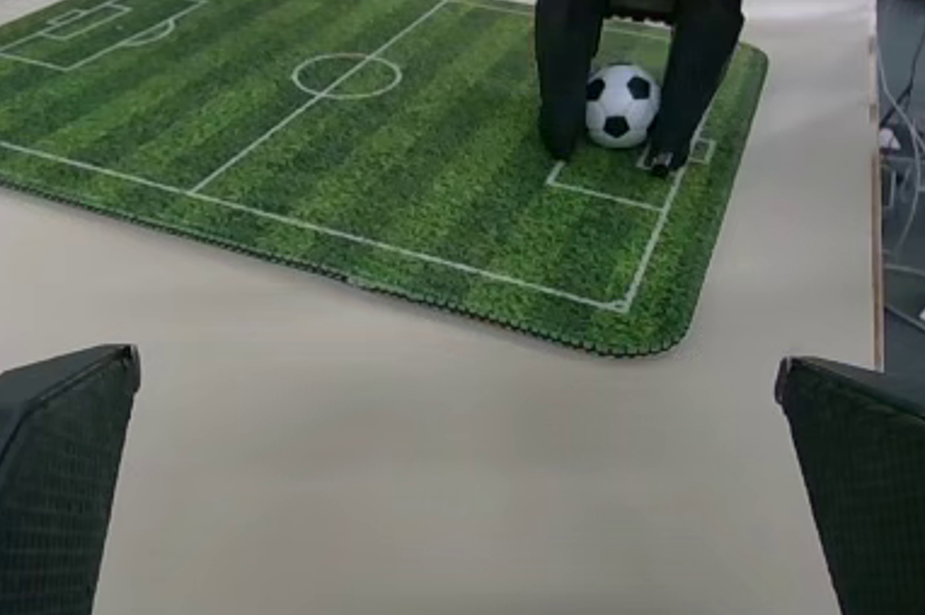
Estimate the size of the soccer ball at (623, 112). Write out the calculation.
Real size ~ 2.1 cm
Endpoints: (623, 66), (623, 148)
Size in the image = 148 - 66 = 82 px
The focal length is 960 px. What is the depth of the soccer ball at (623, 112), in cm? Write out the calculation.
Depth = focal length * real size / size in the image = 960 * 2.1 / 82 = 24.6 cm
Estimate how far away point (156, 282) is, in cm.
19.9
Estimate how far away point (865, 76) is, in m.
0.311
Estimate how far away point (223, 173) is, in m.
0.235
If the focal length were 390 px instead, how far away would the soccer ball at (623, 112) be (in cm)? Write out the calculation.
Depth = focal length * real size / size in the image = 390 * 2.1 / 82 = 10.0 cm
